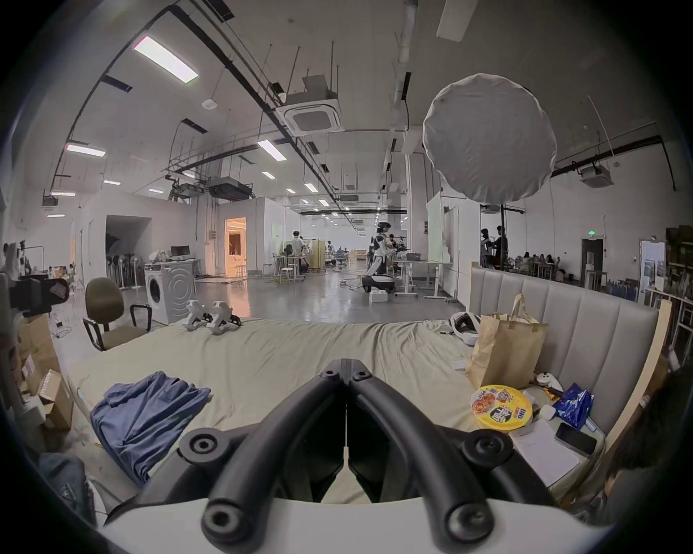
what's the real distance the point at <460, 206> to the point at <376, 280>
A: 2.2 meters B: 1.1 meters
A
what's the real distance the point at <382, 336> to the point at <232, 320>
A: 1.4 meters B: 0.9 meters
B
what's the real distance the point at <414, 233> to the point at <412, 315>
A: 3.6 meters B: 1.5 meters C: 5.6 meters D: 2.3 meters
A
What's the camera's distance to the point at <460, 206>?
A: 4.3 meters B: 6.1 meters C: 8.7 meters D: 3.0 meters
D
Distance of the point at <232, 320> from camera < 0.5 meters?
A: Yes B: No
B
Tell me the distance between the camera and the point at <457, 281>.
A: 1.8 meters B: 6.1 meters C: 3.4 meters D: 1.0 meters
C
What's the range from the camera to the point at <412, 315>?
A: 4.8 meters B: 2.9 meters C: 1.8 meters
B
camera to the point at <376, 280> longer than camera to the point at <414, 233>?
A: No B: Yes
A
